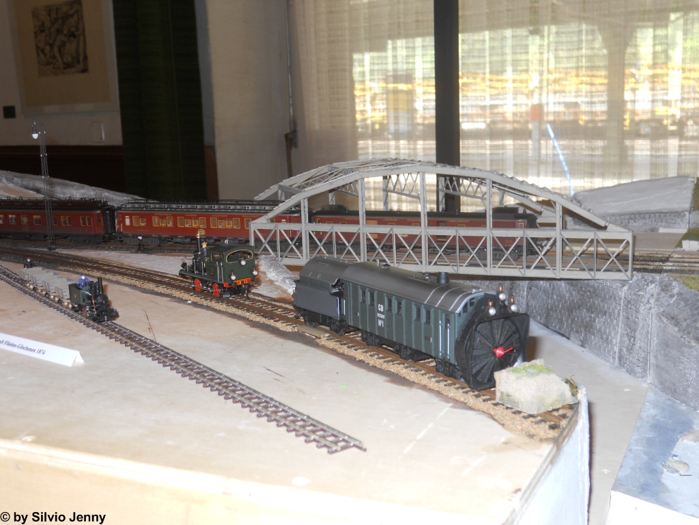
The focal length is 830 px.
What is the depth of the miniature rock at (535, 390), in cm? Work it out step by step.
Opposite edges: (496, 399), (566, 381)
True size ≈ 3.5 cm
Apparent size = √((566 − 496)² + (399 − 381)²) = 72 px
Depth = focal length × true size ÷ apparent size = 830 × 3.5 ÷ 72 = 40.3 cm
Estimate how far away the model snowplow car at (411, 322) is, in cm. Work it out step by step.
Opposite edges: (300, 270), (526, 358)
True size ≈ 14.1 cm
Apparent size = √((526 − 300)² + (358 − 270)²) = 243 px
Depth = focal length × true size ÷ apparent size = 830 × 14.1 ÷ 243 = 48.2 cm
